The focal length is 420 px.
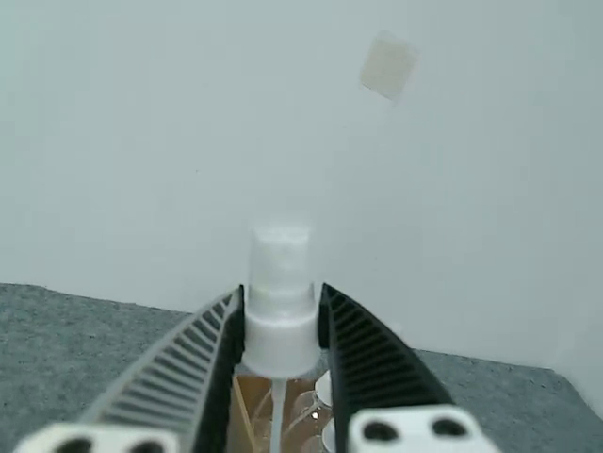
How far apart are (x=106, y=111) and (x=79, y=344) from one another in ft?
0.856

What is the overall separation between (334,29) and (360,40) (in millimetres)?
33

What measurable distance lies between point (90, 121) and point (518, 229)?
59.3cm

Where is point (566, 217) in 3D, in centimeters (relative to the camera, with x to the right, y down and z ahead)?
(39.7, -2.0, 63.8)

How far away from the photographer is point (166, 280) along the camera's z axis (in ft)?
1.936

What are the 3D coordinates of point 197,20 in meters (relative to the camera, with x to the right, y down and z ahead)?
(-0.109, -0.223, 0.454)

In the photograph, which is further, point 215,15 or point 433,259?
point 433,259

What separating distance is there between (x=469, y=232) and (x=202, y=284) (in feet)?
1.299

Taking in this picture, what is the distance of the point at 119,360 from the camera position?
473 millimetres

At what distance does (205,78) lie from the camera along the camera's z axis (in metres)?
0.480

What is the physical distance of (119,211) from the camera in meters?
0.536

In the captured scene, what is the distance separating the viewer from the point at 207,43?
46.5cm

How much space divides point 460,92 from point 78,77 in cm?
44.4

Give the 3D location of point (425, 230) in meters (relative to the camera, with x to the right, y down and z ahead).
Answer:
(0.181, -0.001, 0.618)

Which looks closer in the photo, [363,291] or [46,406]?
[46,406]

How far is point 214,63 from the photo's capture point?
47.5 cm

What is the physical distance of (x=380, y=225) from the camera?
0.603 meters

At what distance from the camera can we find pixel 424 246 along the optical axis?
24.81 inches

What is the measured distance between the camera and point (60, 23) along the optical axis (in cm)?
43.0

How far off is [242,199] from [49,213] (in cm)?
23.4
